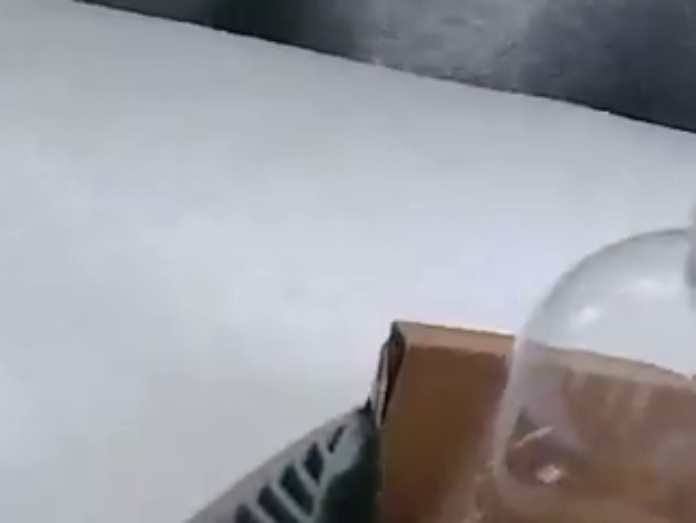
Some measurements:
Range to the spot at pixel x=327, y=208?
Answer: 24.0 cm
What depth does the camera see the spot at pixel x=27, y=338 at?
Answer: 20.1 cm
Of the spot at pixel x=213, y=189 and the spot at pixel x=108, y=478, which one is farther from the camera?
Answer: The spot at pixel x=213, y=189
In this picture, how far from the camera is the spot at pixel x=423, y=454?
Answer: 15.8 cm
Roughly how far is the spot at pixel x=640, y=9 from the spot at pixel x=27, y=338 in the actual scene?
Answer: 16.6 cm
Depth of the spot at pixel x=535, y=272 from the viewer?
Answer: 23.6 cm
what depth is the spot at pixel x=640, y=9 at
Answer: 24.9 cm
